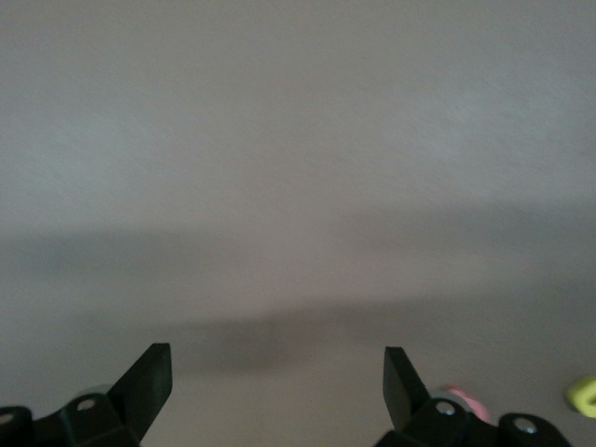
So how far away from us is point (478, 63) in this picture? Use centimetres. Roughly is fine.
23 centimeters

how far apart point (478, 63) and point (187, 49)
Use centimetres. Roughly is fine.
19 centimeters

How far does the camera sit from point (278, 291)? Use centimetres. Roughly is fine.
25 centimeters

How far away does point (236, 83) sit from the point where this was shot? Use centimetres. Roughly is fine.
23 centimeters

Please estimate how far point (224, 59) lies from point (278, 291). Use centimetres. Roughly is fine.
16 centimeters

Estimate depth: point (156, 42). Use centimetres. Roughly is fine.
23 centimeters

